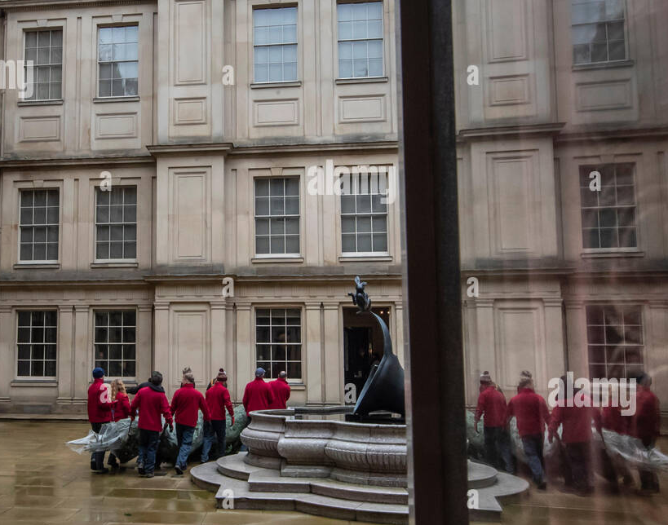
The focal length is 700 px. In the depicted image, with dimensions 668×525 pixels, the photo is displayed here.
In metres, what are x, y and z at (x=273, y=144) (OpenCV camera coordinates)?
(-1.72, -3.38, 19.86)

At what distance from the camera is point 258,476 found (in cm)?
964

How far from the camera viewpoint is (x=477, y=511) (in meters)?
2.16

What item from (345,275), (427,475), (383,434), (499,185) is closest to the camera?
(499,185)

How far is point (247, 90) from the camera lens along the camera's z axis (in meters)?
20.3

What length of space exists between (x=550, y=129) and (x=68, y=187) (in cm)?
2129

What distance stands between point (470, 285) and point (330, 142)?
702 inches

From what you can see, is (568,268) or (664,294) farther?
(568,268)

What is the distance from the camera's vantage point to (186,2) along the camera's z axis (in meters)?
20.2

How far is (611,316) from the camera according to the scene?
1.14 metres

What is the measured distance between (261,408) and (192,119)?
1021 cm

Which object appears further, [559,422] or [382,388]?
[382,388]

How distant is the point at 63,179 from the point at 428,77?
20.4m

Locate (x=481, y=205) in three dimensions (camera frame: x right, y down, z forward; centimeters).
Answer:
(42, -16, 197)

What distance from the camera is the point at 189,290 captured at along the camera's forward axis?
63.7 ft

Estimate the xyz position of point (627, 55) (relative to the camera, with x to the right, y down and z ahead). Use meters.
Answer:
(0.44, -0.31, 1.02)

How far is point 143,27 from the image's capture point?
2093 centimetres

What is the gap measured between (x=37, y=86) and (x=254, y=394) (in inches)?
552

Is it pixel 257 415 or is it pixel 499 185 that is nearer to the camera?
pixel 499 185

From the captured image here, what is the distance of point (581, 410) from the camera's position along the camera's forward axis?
1261mm

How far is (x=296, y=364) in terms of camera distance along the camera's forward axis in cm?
1947

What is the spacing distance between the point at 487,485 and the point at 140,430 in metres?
9.79

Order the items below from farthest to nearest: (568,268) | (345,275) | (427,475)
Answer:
(345,275) > (427,475) > (568,268)
